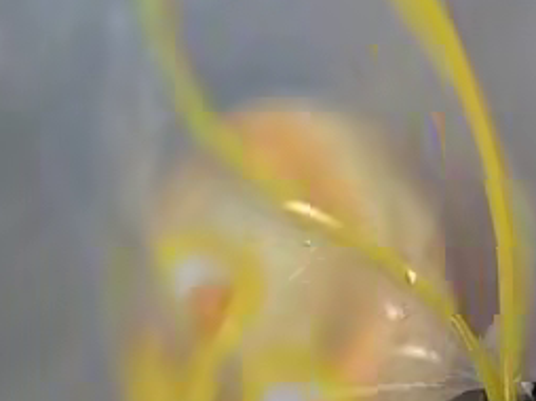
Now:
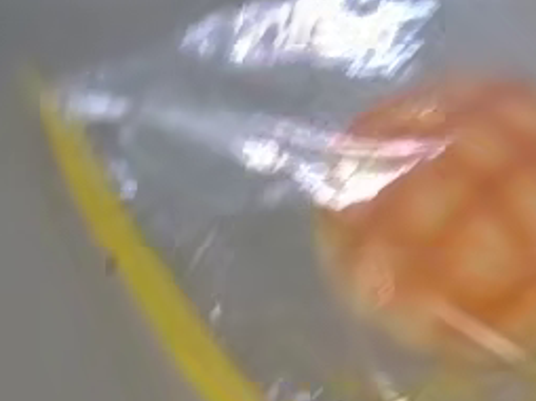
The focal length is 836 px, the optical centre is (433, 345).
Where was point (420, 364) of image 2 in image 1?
out of view
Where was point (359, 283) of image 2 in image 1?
out of view
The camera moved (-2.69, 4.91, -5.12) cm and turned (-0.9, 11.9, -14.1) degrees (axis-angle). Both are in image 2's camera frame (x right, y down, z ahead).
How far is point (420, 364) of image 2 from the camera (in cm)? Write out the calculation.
In image 1: out of view, so can't triangulate
Depth ≈ 22.0 cm
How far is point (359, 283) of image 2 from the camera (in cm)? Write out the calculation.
In image 1: out of view, so can't triangulate
Depth ≈ 23.1 cm
